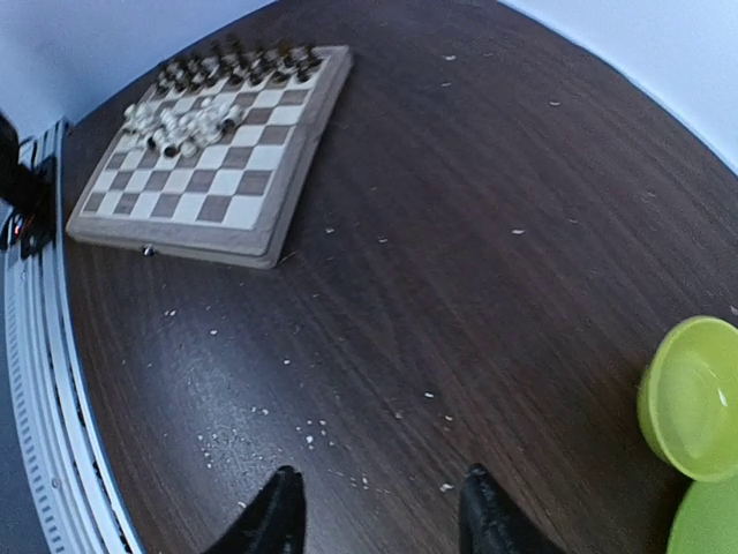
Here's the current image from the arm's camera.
**Does the spot at pixel (499, 21) fall at a range of less than 0.2 metres from the camera?**
No.

**Find the distance between the spot at pixel (367, 112) and the camera. Give it in meters.**
0.390

**Can you tell me whether the spot at pixel (118, 454) or the spot at pixel (231, 21) is closer to the camera?**
spot at pixel (118, 454)

**Measure the spot at pixel (367, 112) to the spot at pixel (231, 21), straight line. Give it in meters.**
0.410

**Judging from the image, how far is the spot at pixel (118, 454) from the spot at pixel (612, 405), in meters?**
0.407

**Camera distance of the spot at pixel (453, 305), in meters?**
0.291

**how far away is the spot at pixel (303, 461) from the camera in this shot
Give it in meters.**
0.256

